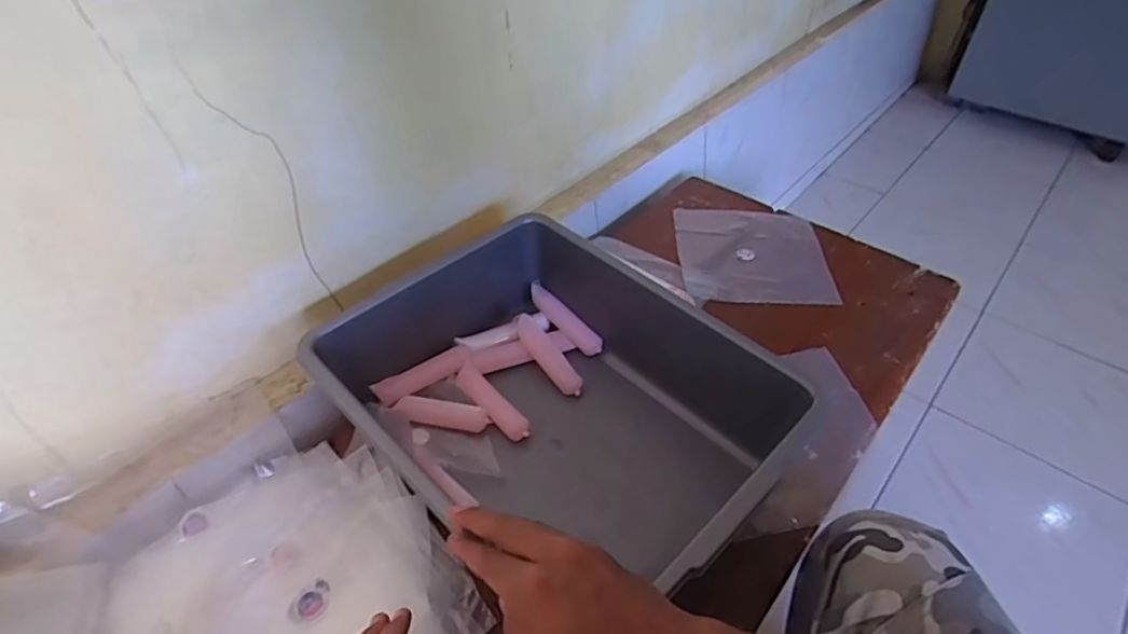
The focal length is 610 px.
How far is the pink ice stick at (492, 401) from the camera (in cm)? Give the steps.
Opposite edges: (460, 369), (527, 437)
True size ≈ 10.0 cm
Size in the image = √((527 - 460)² + (437 - 369)²) = 95 px
Depth = focal length × true size / size in the image = 610 × 10.0 / 95 = 64.2 cm
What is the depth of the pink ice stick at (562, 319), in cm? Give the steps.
Opposite edges: (530, 287), (601, 352)
True size ≈ 11.3 cm
Size in the image = √((601 - 530)² + (352 - 287)²) = 96 px
Depth = focal length × true size / size in the image = 610 × 11.3 / 96 = 71.8 cm
